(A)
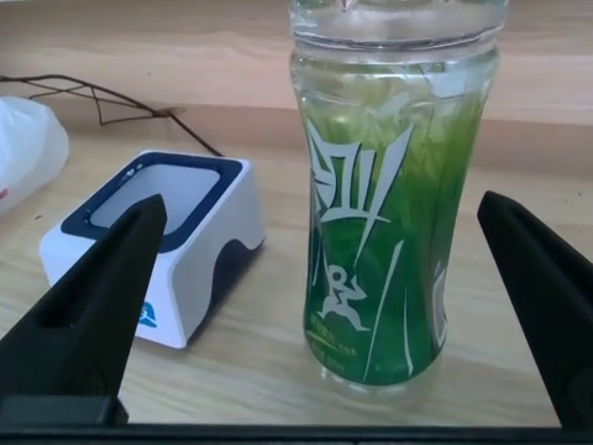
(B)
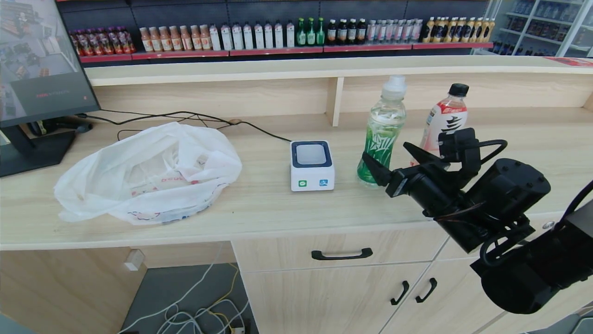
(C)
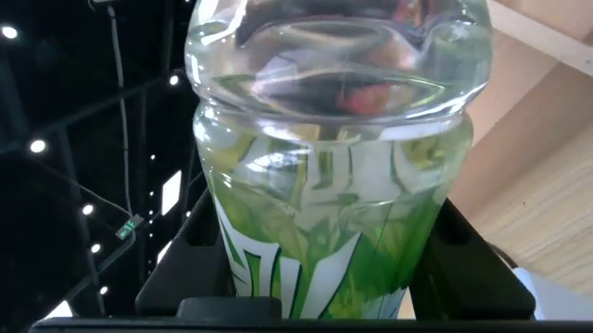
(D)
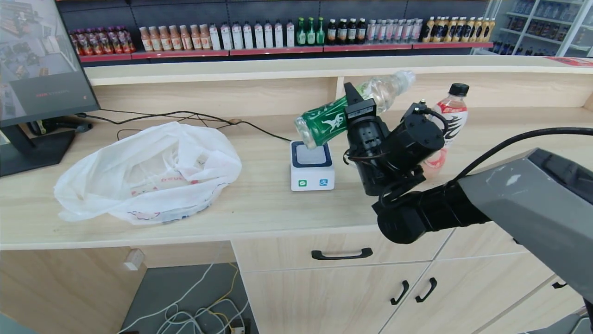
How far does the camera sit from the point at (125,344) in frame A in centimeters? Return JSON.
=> {"estimate_cm": 9.3}
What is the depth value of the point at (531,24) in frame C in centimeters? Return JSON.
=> {"estimate_cm": 33.6}
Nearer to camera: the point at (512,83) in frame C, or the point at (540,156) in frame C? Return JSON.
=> {"estimate": "point at (540,156) in frame C"}
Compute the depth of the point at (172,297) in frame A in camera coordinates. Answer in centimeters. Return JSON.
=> {"estimate_cm": 23.6}
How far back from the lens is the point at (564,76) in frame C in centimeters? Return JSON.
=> {"estimate_cm": 33.8}
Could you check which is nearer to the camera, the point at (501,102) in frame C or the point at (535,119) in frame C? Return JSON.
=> {"estimate": "point at (535,119) in frame C"}
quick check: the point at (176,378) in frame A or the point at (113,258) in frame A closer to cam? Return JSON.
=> {"estimate": "point at (113,258) in frame A"}
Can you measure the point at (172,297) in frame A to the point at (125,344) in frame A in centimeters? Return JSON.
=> {"estimate_cm": 14.8}
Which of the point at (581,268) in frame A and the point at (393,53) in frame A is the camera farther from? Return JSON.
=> {"estimate": "point at (393,53) in frame A"}
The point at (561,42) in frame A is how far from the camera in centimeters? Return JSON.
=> {"estimate_cm": 42.6}
